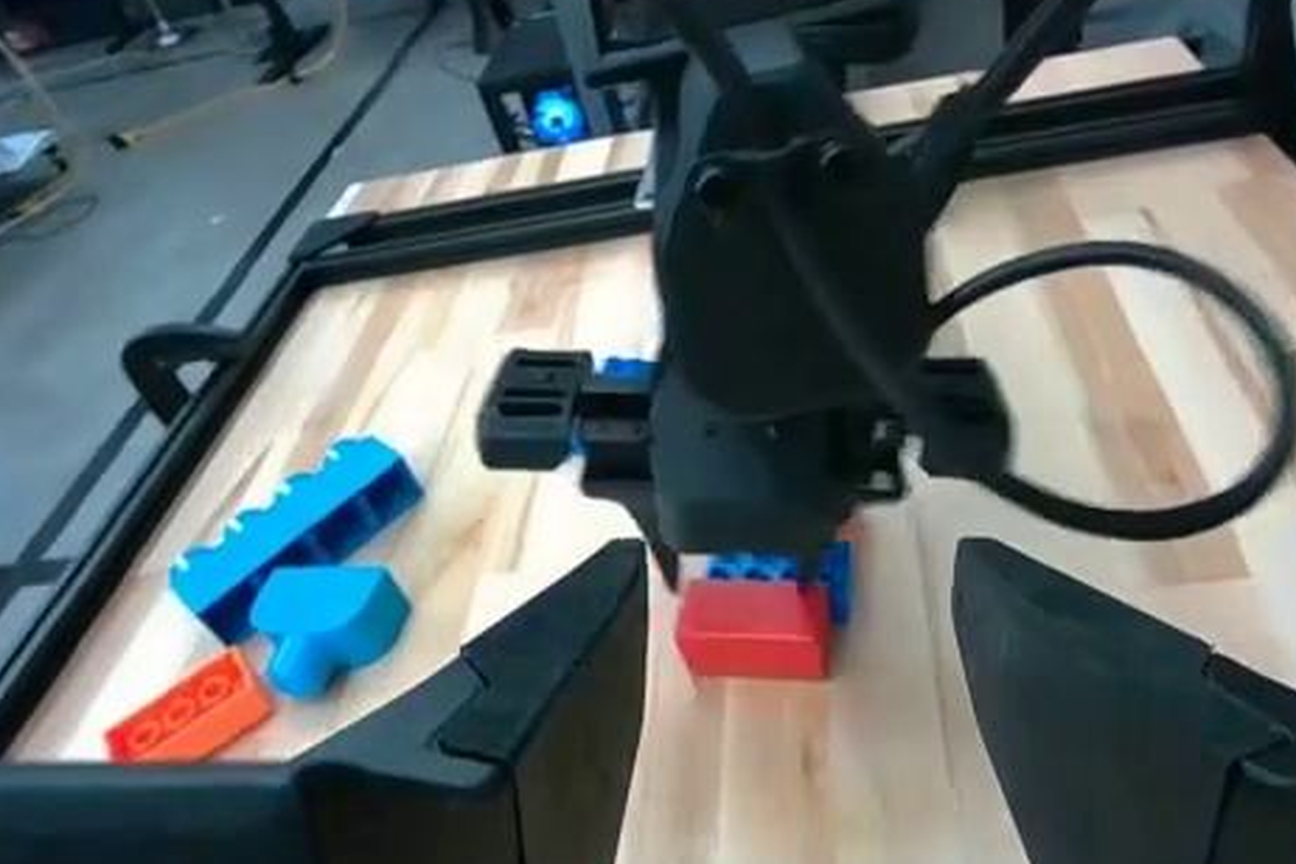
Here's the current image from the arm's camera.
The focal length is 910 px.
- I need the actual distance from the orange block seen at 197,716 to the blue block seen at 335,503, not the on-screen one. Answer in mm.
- 122 mm
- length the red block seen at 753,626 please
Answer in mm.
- 62 mm
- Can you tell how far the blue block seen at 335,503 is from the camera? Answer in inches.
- 19.0 in
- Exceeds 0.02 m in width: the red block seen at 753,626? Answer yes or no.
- yes
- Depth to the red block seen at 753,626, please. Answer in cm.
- 37.1 cm
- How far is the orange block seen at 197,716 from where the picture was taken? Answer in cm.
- 40.8 cm
